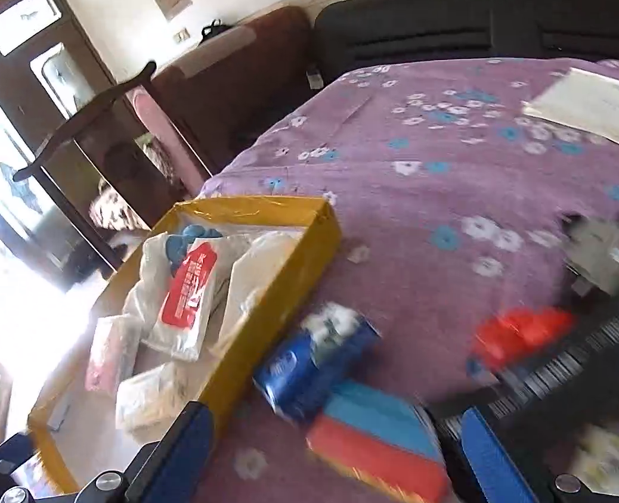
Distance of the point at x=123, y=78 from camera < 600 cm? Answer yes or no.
Yes
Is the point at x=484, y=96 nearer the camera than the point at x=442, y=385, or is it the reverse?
The point at x=442, y=385
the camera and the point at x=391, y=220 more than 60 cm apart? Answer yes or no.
No
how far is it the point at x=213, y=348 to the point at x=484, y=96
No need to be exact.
45 cm
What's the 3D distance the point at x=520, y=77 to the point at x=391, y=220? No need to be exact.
36 cm
